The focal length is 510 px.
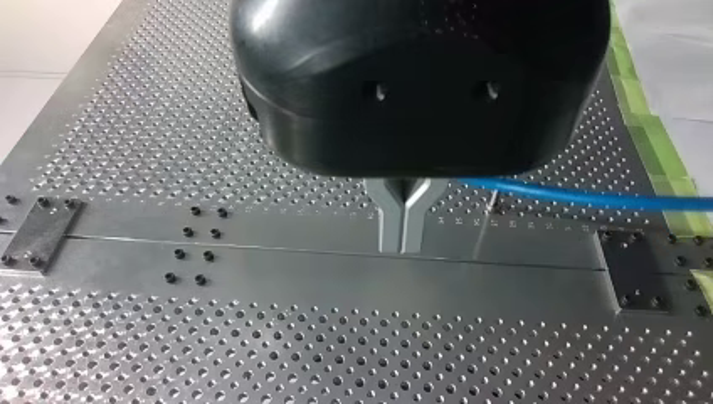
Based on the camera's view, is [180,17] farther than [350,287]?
Yes

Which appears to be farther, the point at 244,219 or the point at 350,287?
the point at 244,219

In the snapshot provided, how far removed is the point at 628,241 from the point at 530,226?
10.2 cm

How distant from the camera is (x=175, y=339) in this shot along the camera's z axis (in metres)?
0.477

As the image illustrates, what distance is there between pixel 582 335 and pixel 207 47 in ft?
2.163

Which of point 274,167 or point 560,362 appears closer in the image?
point 560,362

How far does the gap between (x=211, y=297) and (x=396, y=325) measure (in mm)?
184

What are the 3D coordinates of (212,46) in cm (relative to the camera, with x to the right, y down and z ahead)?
(-23.2, -26.6, 79.5)

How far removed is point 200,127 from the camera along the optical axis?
0.673 metres

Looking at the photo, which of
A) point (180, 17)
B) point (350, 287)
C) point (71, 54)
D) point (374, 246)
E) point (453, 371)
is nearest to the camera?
point (453, 371)

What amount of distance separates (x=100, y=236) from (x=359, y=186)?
0.290 metres

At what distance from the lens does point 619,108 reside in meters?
0.710

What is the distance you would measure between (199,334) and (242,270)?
7.8cm

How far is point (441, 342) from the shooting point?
1.572 ft

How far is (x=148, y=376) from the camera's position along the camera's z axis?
45.4cm

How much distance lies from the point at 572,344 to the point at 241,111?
49.5cm

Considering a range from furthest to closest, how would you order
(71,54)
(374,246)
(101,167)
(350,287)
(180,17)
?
(180,17) > (71,54) > (101,167) > (374,246) > (350,287)

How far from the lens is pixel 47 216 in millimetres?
563

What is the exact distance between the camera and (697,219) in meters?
0.582

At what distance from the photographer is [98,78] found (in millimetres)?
735

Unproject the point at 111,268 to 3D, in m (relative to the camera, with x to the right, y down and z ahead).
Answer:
(-0.257, 0.052, 0.526)

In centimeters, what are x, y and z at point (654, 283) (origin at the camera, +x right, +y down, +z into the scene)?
(29.8, 6.7, 52.3)

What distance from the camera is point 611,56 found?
0.794 m
